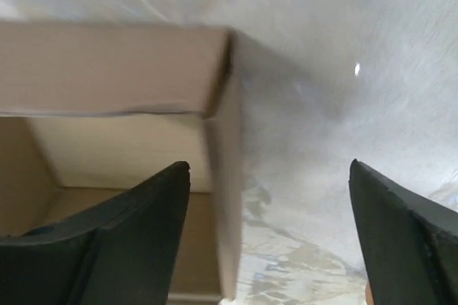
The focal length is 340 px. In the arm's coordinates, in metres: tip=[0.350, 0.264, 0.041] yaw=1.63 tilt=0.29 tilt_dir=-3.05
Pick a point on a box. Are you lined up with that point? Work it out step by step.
Box: pixel (98, 104)
Where the gripper would land: (269, 133)
Gap right in the image ≈ -0.046 m
Gap up in the image ≈ 0.050 m
Image right, in the arm's axes = (cos(yaw), sin(yaw)) = (cos(1.63), sin(1.63)) = (-0.059, 0.998)
Image up, in the arm's axes = (-sin(yaw), cos(yaw)) = (-0.998, -0.059)
Move = gap right * image right + gap up * image up = -0.046 * (-0.059, 0.998) + 0.050 * (-0.998, -0.059) = (-0.047, -0.049) m
Target = tip + move = (0.350, 0.264) + (-0.047, -0.049) = (0.303, 0.215) m
Length of the move = sqrt((-0.047)^2 + (-0.049)^2) = 0.068 m
Lined up (within 0.02 m)? 0.068 >= 0.02, so no
